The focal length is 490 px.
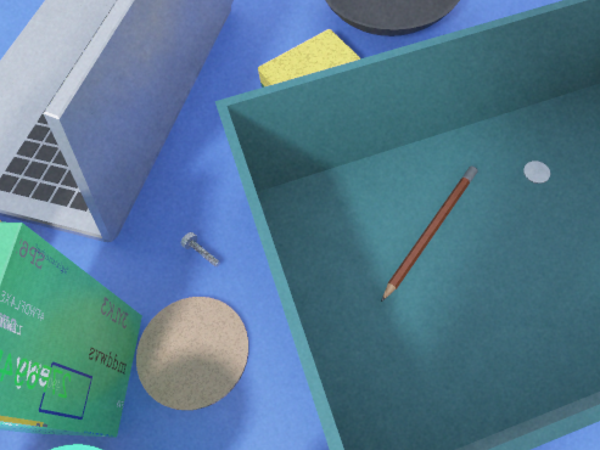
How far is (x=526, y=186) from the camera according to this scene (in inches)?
16.54

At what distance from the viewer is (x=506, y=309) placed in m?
0.373

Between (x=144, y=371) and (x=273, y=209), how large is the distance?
165mm

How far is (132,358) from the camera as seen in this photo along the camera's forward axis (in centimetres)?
37.8

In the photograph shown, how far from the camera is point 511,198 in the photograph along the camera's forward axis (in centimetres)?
41.6

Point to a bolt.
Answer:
(192, 242)

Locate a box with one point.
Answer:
(23,335)

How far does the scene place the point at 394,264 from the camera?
39.7 cm

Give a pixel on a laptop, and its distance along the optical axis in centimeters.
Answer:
[100, 94], 28.9 centimeters

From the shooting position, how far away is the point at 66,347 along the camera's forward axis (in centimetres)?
28.9

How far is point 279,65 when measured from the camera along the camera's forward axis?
0.471m

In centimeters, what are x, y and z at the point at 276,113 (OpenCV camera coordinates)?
(-1.6, -8.1, 35.5)

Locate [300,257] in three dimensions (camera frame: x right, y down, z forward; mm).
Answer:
(0, 27, 406)

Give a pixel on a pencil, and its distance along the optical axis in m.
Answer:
[430, 231], 0.399 m

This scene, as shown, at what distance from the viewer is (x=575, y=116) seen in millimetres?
450
